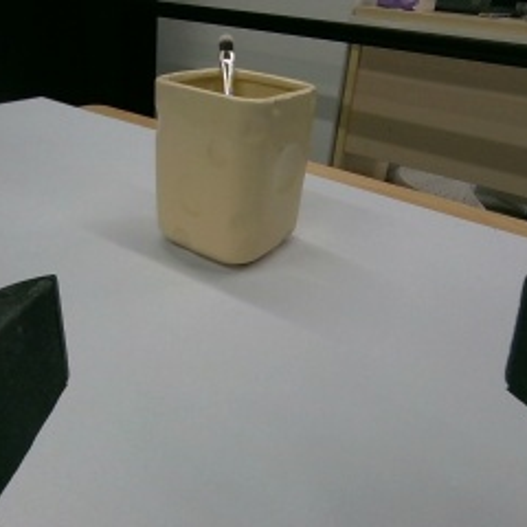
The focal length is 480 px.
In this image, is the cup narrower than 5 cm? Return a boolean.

False

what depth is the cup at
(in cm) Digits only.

27

